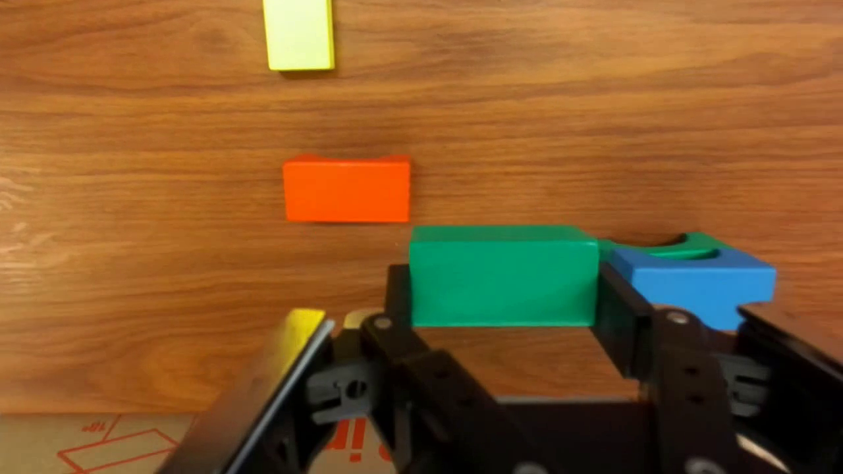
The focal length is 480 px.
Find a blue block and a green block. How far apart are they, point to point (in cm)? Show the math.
Blue block: at (707, 285), depth ≈ 20.9 cm
Green block: at (498, 275), depth ≈ 15.9 cm
Offset in the image plane ≈ 9.8 cm
Depth offset = 20.9 - 15.9 = 5.0 cm
Distance = sqrt(offset in the image plane^2 + depth offset^2) = sqrt(9.8^2 + 5.0^2) = 11.0 cm
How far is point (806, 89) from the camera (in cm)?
24.1
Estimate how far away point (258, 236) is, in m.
0.275
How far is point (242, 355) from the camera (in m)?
0.300
